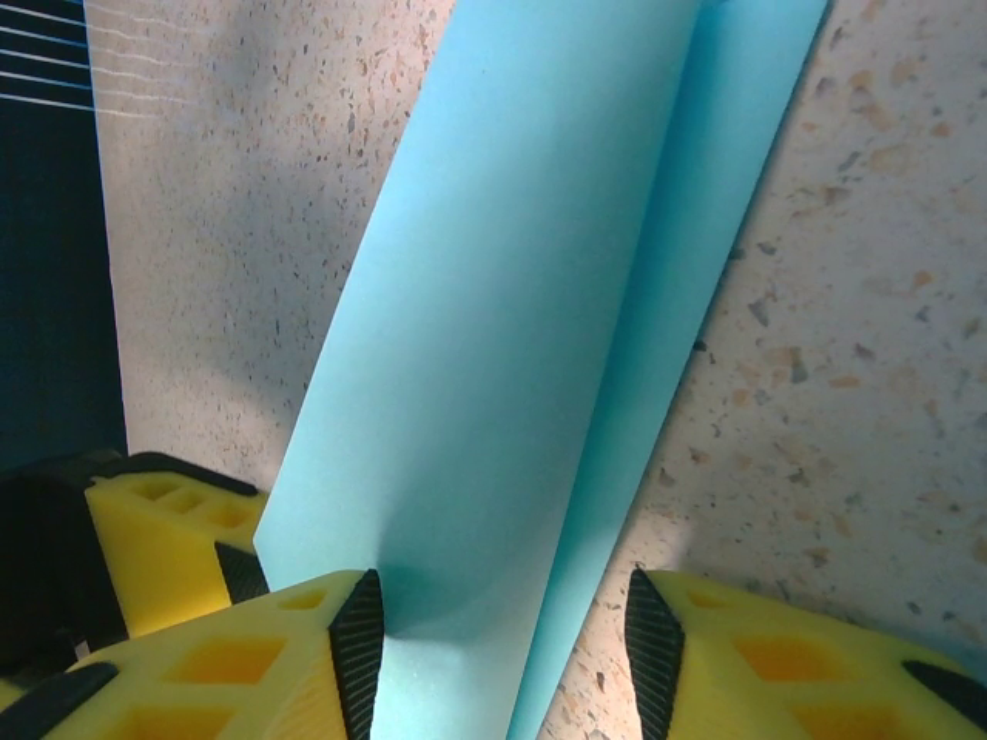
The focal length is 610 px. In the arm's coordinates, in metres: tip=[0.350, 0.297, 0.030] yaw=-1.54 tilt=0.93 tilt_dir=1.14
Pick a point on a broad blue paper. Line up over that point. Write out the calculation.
Broad blue paper: at (429, 469)
Where the gripper would land: (590, 566)
Offset right in the picture ≈ -0.017 m
Offset up in the picture ≈ 0.018 m
Picture right, in the arm's axes = (cos(yaw), sin(yaw)) = (cos(-1.54), sin(-1.54)) = (0.031, -1.000)
Picture up, in the arm's axes = (-sin(yaw), cos(yaw)) = (1.000, 0.031)
Move = offset right × picture right + offset up × picture up = -0.017 × (0.031, -1.000) + 0.018 × (1.000, 0.031) = (0.017, 0.018) m
Target = tip + move = (0.350, 0.297) + (0.017, 0.018) = (0.367, 0.315) m
Distance to move = √(0.017² + 0.018²) = 0.025 m
Lined up to begin with (within 0.02 m)? 0.025 ≥ 0.02, so no
